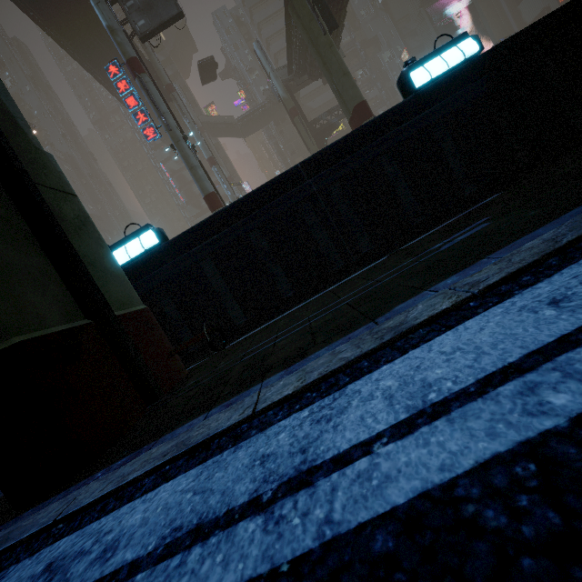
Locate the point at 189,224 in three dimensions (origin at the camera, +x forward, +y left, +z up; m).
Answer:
(61.47, 21.42, 14.12)

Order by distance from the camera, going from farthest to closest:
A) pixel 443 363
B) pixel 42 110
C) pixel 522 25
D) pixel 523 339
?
1. pixel 522 25
2. pixel 42 110
3. pixel 443 363
4. pixel 523 339

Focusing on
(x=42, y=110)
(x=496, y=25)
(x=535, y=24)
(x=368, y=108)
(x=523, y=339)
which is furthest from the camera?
(x=496, y=25)

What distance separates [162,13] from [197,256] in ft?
74.0

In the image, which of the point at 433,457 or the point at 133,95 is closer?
the point at 433,457

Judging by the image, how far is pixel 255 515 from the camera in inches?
32.6

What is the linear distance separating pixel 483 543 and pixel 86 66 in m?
44.4

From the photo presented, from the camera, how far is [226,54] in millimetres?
61594

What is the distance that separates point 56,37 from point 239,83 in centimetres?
3598

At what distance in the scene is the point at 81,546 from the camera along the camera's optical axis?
3.93 ft

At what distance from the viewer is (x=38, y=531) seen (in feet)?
5.16

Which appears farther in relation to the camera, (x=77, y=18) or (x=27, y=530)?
(x=77, y=18)

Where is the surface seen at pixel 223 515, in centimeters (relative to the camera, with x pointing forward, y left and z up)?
(90, 21, -70)

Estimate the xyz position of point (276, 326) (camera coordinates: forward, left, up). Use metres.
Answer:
(3.94, 0.19, -0.47)

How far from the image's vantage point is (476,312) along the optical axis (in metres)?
1.33

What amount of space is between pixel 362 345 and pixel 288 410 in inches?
19.9

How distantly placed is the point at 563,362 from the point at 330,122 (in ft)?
124

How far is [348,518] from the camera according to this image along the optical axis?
0.66 meters

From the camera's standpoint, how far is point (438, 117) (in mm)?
4457

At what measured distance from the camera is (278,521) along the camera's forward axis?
0.76m

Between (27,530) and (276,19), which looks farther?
(276,19)

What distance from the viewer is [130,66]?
1717 cm

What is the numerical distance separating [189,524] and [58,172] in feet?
15.4
